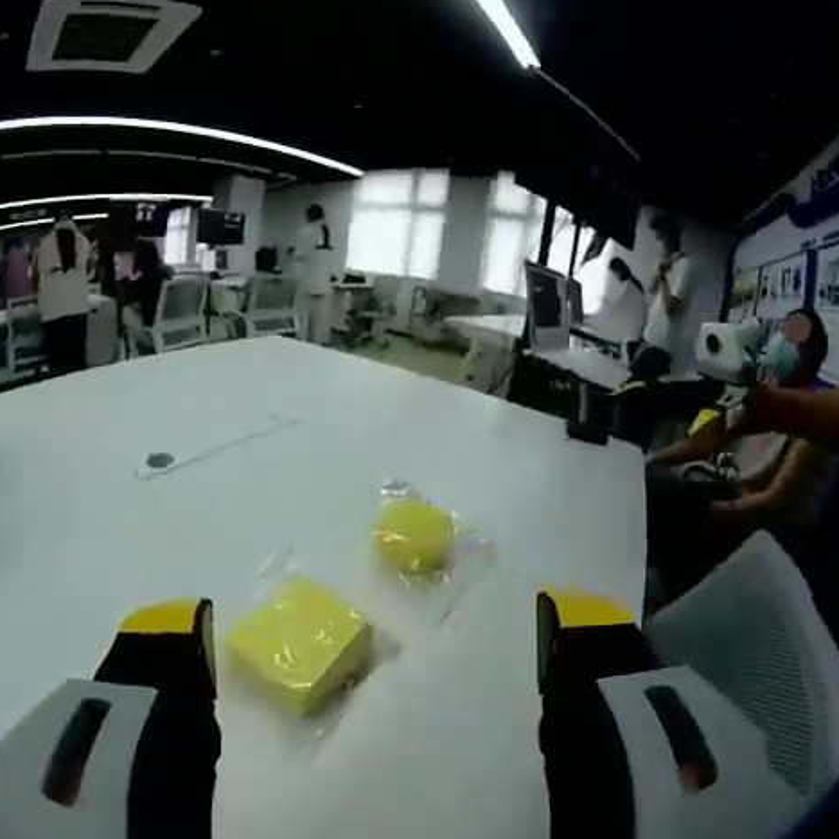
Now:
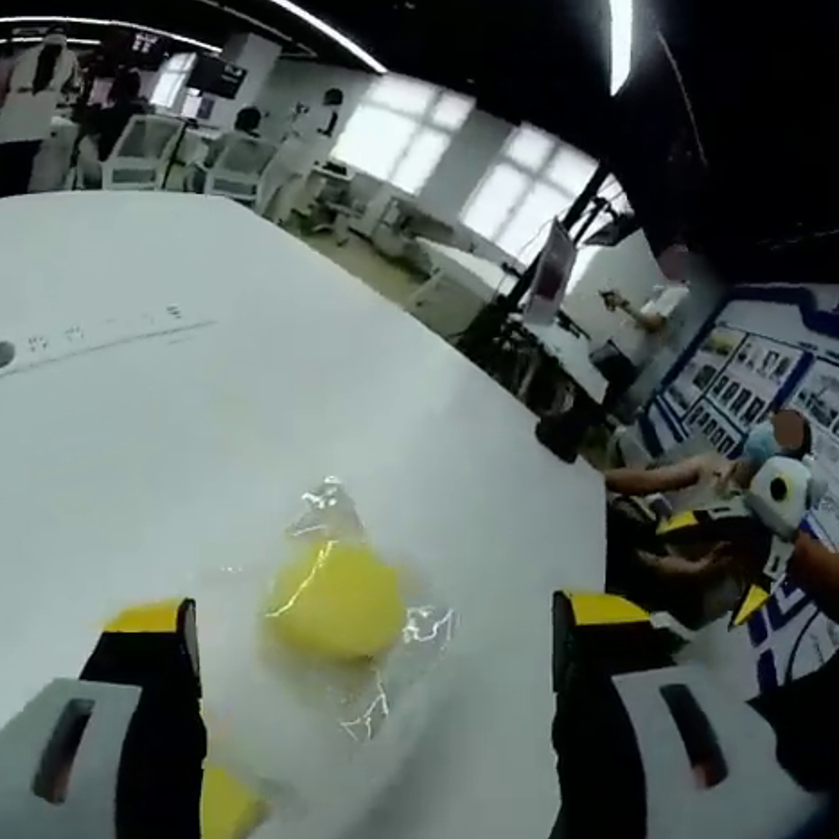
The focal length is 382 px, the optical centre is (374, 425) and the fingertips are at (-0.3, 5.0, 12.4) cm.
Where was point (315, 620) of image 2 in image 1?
[398, 543]
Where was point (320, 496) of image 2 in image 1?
[396, 490]
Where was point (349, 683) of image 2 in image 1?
[428, 584]
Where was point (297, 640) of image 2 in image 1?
[389, 554]
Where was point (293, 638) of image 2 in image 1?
[386, 554]
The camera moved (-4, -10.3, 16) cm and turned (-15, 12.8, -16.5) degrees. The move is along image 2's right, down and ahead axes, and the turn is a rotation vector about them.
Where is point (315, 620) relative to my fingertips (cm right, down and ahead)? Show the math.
In image 1: (398, 543)
Lens distortion: too large to triangulate
Estimated depth ≈ 17.9 cm
Right of the camera ≈ -3.1 cm
Down from the camera ≈ 10.2 cm
Offset = (right, down, depth) - fingertips = (-3.1, 10.2, 17.9) - (-0.3, 5.0, 12.4) = (-2.8, 5.2, 5.5) cm
Between the fingers? no
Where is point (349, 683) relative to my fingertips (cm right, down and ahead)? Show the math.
In image 1: (428, 584)
Lens distortion: too large to triangulate
Estimated depth ≈ 19.3 cm
Right of the camera ≈ -1.5 cm
Down from the camera ≈ 15.7 cm
Offset = (right, down, depth) - fingertips = (-1.5, 15.7, 19.3) - (-0.3, 5.0, 12.4) = (-1.2, 10.7, 6.9) cm
Between the fingers? no
